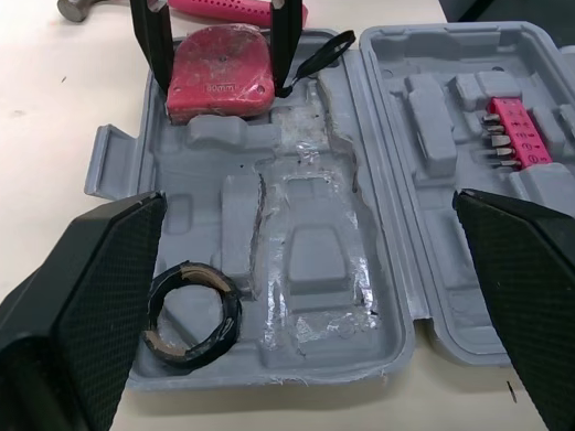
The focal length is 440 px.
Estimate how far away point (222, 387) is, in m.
0.168
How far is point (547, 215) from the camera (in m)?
0.076
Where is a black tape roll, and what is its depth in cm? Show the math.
Pixel: (189, 273)
Edge pixels: (184, 368), (203, 264)
Size in the image = √((203 − 184)² + (368 − 264)²) = 106 px
Actual size ≈ 4.3 cm
Depth = focal length × actual size ÷ size in the image = 440 × 4.3 ÷ 106 = 17.8 cm
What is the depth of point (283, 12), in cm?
22.7
